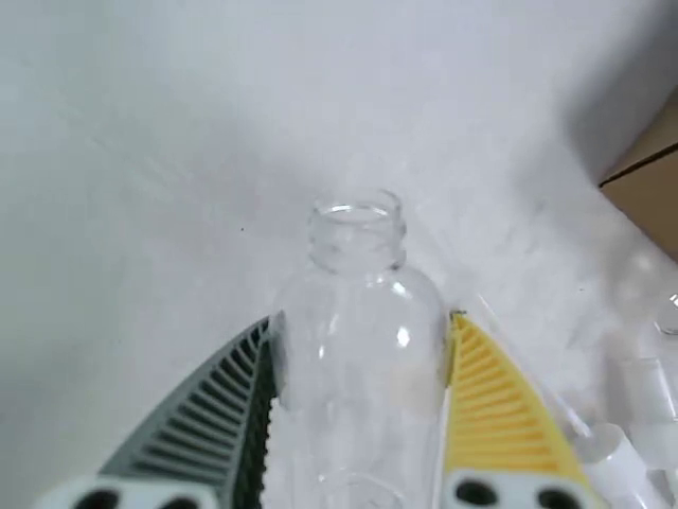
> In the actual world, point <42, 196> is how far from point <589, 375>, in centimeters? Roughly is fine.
24
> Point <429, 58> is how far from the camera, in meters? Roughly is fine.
0.24
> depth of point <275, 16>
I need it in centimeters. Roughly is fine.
23
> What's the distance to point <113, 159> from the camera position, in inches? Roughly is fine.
8
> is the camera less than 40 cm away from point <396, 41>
Yes
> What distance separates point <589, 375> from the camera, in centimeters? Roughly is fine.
20
